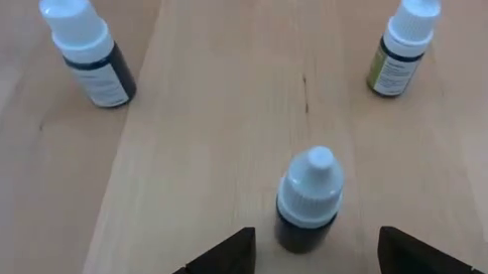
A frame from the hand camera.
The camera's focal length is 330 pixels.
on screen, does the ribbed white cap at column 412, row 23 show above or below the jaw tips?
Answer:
Above
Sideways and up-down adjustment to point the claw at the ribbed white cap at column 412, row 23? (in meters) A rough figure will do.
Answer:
Right: 0.03 m, up: 0.07 m
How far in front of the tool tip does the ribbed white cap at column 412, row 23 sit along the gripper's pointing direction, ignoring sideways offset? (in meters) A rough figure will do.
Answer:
Approx. 0.04 m
